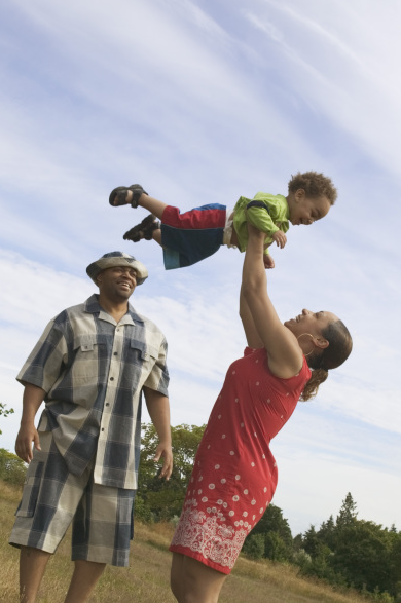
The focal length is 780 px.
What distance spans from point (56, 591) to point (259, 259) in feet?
15.7

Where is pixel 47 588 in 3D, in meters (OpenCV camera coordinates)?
(-1.36, 2.55, 7.03)

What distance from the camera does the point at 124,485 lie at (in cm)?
456

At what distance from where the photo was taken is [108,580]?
10.3m

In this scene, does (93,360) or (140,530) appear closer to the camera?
(93,360)

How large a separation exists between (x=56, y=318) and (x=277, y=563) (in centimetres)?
3134

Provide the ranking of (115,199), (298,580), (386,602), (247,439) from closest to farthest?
(247,439), (115,199), (298,580), (386,602)

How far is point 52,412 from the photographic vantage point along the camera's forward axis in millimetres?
4632

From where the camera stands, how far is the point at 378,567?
159ft

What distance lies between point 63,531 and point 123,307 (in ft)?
4.57

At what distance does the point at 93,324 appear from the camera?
4.75 m

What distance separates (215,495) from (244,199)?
54.9 inches

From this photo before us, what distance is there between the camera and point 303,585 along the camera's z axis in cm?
2704

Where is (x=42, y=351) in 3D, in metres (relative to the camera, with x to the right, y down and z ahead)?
(-0.93, 0.30, 4.64)

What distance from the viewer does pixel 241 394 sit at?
11.5ft

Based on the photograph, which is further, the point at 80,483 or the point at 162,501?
the point at 162,501

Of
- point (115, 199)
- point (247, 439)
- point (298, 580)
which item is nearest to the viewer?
point (247, 439)

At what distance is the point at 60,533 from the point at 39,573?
267 millimetres

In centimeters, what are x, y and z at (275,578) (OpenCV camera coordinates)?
(256, 951, 2688)

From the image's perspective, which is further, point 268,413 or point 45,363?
point 45,363

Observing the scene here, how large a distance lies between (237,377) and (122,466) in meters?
1.31

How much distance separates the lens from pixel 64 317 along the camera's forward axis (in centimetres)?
474

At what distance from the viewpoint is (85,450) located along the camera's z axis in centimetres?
450
